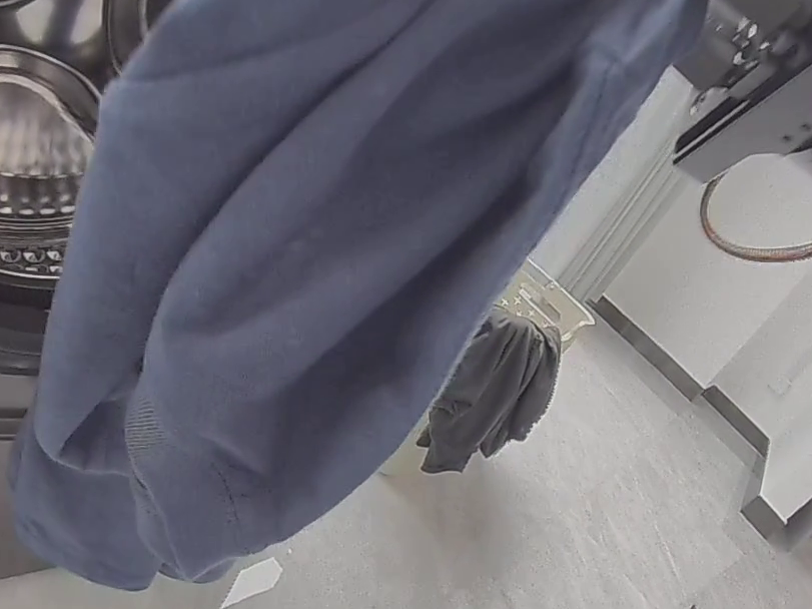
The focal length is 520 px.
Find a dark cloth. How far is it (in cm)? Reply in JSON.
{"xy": [496, 394], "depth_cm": 73.3}
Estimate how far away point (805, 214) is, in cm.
190.4
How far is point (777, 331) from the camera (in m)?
2.109
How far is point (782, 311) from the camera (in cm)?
207.5
